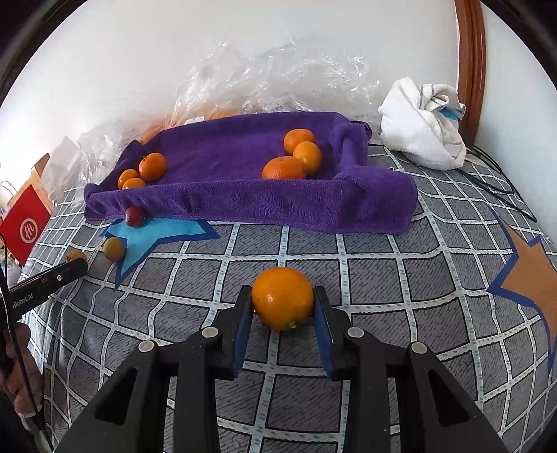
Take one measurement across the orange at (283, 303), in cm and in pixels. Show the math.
Actual size ≈ 3.3 cm
Opposite edges: (276, 267), (288, 329)
Size in the image = √((288 - 276)² + (329 - 267)²) = 63 px
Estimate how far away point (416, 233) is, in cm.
15.3
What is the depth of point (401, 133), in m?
0.218
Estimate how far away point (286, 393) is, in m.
0.091
